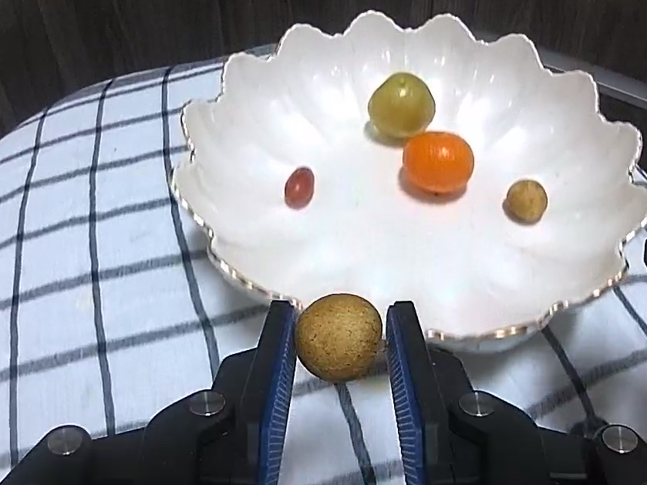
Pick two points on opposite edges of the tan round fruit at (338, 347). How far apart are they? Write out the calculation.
Physical size ~ 2.2 cm
Edge pixels: (338, 294), (338, 382)
Size in the image = 382 - 294 = 88 px
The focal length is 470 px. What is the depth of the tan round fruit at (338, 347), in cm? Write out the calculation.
Depth = focal length * physical size / size in the image = 470 * 2.2 / 88 = 11.8 cm
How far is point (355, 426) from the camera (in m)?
0.209
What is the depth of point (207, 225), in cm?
22.7
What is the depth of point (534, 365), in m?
0.228
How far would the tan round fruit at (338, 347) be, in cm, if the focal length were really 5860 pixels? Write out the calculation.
Depth = focal length * physical size / size in the image = 5860 * 2.2 / 88 = 146.5 cm
